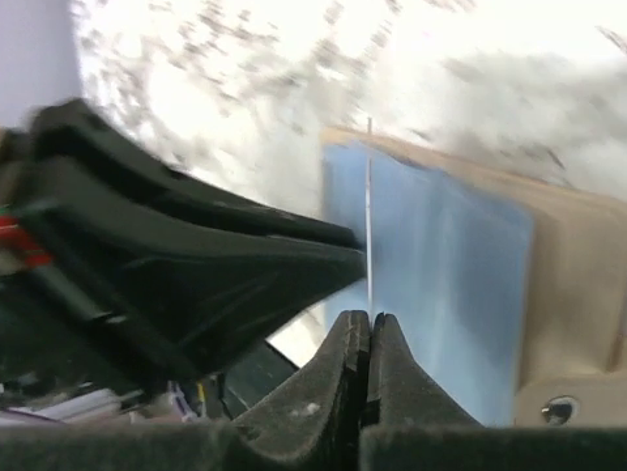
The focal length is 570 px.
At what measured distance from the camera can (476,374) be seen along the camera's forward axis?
0.200 metres

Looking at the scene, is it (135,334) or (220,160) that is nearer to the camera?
(135,334)

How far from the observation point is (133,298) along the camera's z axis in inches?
7.84

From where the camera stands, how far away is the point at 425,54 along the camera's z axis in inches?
8.31

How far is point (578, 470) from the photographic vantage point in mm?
29

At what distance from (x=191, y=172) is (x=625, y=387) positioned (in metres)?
0.345

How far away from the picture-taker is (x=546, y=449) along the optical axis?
0.030 metres

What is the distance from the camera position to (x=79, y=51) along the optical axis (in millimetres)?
644

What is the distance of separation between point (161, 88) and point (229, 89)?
121 mm

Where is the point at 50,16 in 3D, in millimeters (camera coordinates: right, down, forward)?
(-283, -238, 668)

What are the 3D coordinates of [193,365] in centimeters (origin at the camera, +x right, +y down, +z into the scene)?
(-4.5, 5.0, 22.2)

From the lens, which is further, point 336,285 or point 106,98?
point 106,98

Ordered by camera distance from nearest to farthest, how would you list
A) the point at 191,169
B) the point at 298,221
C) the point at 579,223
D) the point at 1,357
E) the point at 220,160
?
1. the point at 579,223
2. the point at 1,357
3. the point at 298,221
4. the point at 220,160
5. the point at 191,169

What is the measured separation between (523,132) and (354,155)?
8.6 cm

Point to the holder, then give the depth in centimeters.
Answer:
[450, 263], 20.7 centimeters

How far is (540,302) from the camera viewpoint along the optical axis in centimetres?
17.4

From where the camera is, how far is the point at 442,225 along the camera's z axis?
0.209 metres

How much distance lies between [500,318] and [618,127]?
0.073 meters
